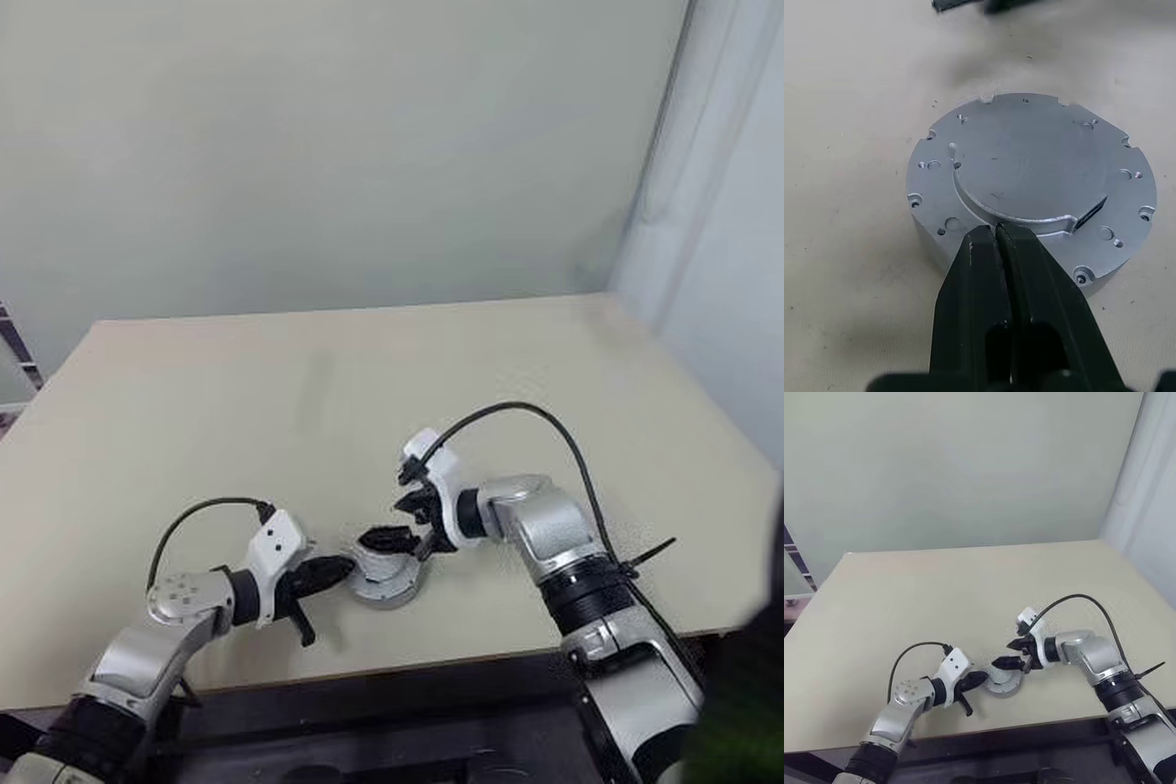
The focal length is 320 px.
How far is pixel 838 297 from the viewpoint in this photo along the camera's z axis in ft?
0.41

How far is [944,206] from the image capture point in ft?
0.38

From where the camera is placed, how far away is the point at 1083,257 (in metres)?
0.11

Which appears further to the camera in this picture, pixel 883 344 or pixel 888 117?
pixel 888 117

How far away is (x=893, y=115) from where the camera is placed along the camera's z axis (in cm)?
18.7

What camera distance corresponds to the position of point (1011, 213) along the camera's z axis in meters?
0.11

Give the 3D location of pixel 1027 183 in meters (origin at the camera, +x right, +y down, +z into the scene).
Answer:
(0.016, -0.004, 0.115)

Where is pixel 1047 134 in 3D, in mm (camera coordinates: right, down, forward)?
(26, -24, 130)

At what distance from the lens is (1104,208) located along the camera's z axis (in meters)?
0.12

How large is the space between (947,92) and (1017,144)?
0.10 m

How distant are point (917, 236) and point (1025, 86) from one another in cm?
12.4

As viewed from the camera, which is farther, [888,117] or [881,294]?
[888,117]

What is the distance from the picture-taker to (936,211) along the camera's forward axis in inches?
4.50

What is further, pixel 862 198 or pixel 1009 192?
pixel 862 198

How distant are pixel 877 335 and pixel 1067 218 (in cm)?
8.2

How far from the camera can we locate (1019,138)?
128 millimetres

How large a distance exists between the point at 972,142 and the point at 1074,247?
54mm

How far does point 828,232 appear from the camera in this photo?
142 mm

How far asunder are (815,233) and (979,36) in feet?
0.60

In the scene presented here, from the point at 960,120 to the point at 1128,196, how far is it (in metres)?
0.07

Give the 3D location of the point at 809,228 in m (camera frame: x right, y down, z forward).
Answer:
(-0.078, 0.015, 0.142)
